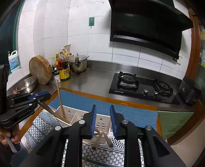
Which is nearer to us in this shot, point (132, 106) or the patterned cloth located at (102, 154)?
the patterned cloth located at (102, 154)
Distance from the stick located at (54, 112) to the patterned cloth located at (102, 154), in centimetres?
approx. 24.3 cm
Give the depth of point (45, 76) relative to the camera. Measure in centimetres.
approx. 59.9 cm
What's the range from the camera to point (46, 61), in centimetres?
approx. 56.0 cm
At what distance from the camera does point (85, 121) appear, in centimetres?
approx. 8.0 cm
